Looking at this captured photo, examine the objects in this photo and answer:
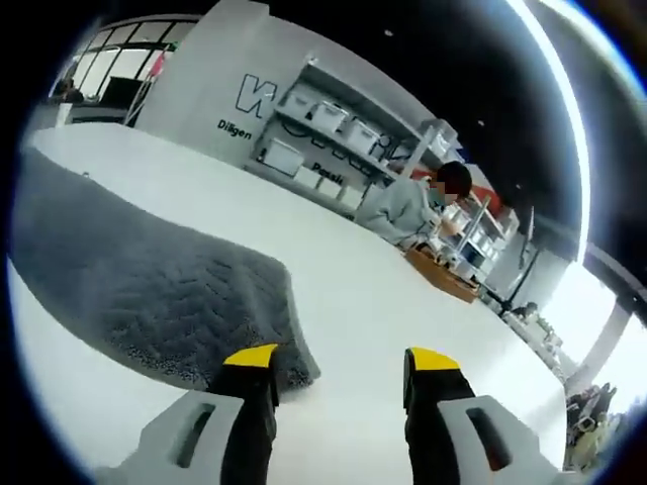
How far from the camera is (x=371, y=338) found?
0.23 metres

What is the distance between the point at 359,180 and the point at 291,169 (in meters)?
1.00

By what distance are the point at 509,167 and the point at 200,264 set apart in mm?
4101

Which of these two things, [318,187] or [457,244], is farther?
[457,244]

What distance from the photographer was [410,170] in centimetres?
209.8

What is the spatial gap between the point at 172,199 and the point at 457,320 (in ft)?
2.22

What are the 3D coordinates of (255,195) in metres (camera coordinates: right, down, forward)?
(-0.216, -0.153, 0.534)

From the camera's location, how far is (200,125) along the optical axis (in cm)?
179.0

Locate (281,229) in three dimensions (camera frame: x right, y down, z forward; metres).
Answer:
(-0.105, -0.044, 0.406)

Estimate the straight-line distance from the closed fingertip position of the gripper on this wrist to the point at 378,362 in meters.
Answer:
0.10

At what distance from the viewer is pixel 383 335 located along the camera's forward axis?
0.821 ft

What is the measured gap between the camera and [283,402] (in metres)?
0.11

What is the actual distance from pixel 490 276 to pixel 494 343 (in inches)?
189.98

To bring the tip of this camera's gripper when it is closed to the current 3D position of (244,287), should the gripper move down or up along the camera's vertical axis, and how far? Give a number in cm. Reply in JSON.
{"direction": "up", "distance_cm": 2.5}

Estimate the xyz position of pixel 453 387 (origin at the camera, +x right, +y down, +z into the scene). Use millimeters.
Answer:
(48, 55, 65)

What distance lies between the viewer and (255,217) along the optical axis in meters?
0.39

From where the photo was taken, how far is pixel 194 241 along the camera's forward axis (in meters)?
0.19

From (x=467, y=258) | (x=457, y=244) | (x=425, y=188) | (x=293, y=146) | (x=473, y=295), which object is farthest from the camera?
(x=467, y=258)

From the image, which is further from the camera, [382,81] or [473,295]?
[382,81]

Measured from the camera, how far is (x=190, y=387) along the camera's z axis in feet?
0.26

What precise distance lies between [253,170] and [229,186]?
193.3 cm

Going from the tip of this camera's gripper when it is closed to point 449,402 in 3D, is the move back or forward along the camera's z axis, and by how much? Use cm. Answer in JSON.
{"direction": "back", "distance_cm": 6.9}

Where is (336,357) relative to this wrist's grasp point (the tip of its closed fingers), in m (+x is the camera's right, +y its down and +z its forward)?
(-0.011, 0.039, 0.048)

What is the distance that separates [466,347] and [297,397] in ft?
1.27

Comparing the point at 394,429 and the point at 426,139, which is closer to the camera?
the point at 394,429

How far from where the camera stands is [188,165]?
1.535ft

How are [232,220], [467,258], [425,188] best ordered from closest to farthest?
1. [232,220]
2. [425,188]
3. [467,258]
